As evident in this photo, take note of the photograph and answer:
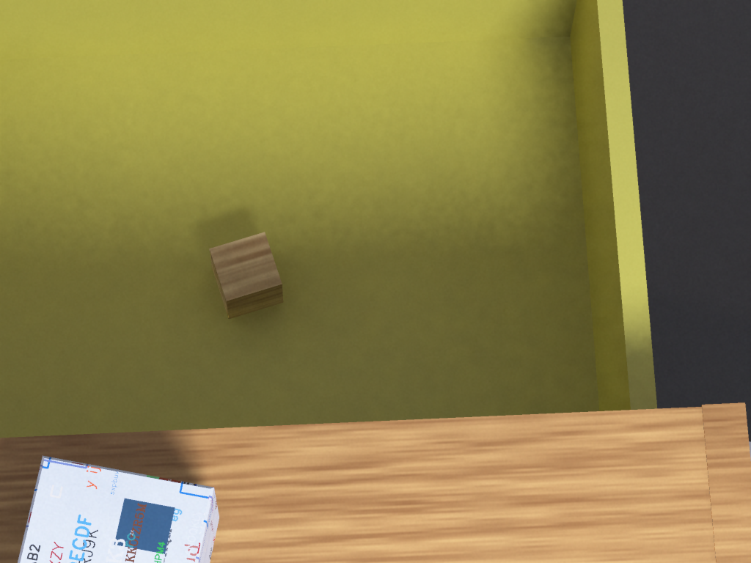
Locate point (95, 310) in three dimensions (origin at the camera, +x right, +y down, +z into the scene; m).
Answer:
(-0.094, 0.010, 0.928)

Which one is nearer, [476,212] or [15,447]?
[15,447]

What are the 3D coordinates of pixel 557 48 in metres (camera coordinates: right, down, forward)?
(0.063, -0.081, 0.961)

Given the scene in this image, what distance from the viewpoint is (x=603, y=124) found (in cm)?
87.0

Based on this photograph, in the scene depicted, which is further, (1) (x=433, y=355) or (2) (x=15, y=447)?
(1) (x=433, y=355)

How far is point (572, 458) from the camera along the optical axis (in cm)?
78.7

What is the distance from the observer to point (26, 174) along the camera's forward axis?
94.3 cm

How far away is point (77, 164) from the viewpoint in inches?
37.19

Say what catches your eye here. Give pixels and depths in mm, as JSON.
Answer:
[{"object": "block", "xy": [246, 275], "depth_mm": 912}]

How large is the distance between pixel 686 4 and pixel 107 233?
0.61 m

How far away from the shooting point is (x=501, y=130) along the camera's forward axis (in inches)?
37.41

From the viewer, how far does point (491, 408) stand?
91.8 cm

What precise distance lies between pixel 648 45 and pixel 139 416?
0.68 m

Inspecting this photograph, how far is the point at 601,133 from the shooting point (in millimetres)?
877

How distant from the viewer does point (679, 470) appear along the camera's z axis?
2.580ft

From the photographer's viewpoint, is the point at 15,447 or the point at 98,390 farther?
the point at 98,390

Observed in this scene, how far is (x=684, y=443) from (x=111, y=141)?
10.14 inches

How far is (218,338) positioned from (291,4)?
4.52 inches
